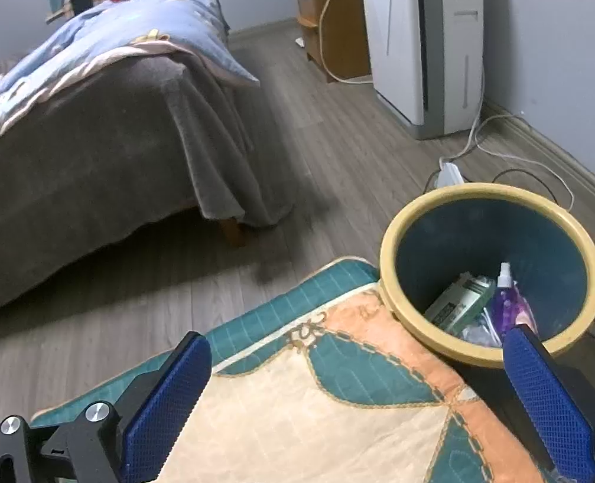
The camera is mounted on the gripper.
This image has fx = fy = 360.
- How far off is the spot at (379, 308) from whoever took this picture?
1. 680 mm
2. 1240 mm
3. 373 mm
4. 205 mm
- 3
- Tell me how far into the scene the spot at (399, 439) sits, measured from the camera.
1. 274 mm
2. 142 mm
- 1
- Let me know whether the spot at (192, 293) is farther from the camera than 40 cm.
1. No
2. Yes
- 2
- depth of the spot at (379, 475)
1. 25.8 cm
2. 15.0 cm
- 1
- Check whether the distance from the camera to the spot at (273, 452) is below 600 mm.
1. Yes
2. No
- 1
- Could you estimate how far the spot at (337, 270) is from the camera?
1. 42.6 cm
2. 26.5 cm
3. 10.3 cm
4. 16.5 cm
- 1
